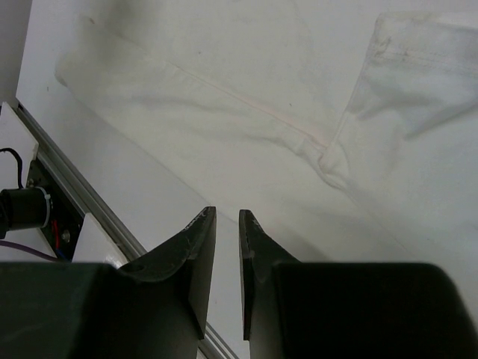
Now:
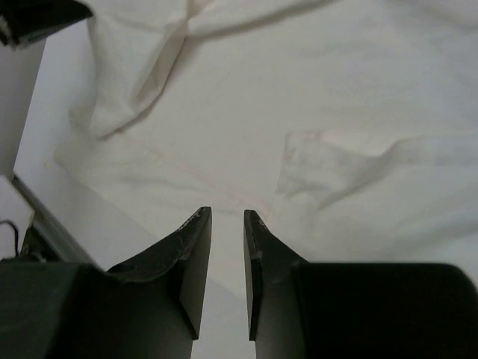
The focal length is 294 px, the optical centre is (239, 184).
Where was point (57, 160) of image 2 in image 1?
[60, 81]
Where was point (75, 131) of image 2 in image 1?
[80, 43]
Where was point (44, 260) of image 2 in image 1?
[50, 195]
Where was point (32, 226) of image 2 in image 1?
[36, 158]
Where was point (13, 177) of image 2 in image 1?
[17, 105]
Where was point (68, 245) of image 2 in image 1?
[74, 179]
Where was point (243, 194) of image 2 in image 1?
[295, 116]
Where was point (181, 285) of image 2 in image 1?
on the gripper
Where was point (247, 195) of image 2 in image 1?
[300, 117]
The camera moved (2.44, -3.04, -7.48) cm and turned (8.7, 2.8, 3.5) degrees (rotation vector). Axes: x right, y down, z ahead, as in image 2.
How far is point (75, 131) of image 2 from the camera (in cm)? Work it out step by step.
Same point in image 1: (80, 43)
Lens distortion: small
Without the rotation = (80, 43) rotated by (-8.7, -2.8, -3.5) degrees = (64, 101)
Disparity in y = 101 − 131 = -30 px
Pixels from centre = 101 − 184 = -83 px
Depth = (focal length × move down − pixels from centre × move ahead) / disparity = (294 × (-3.04) − (-83) × (-7.48)) / (-30) = (-893.76 − 620.84) / (-30) = -1514.6 / (-30) = 50.5 cm
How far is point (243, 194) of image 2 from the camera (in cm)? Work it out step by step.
Same point in image 1: (295, 116)
Lens distortion: small
Without the rotation = (295, 116) rotated by (-8.7, -2.8, -3.5) degrees = (276, 159)
Disparity in y = 159 − 194 = -35 px
Pixels from centre = 159 − 184 = -25 px
Depth = (focal length × move down − pixels from centre × move ahead) / disparity = (294 × (-3.04) − (-25) × (-7.48)) / (-35) = (-893.76 − 187) / (-35) = -1080.76 / (-35) = 30.9 cm
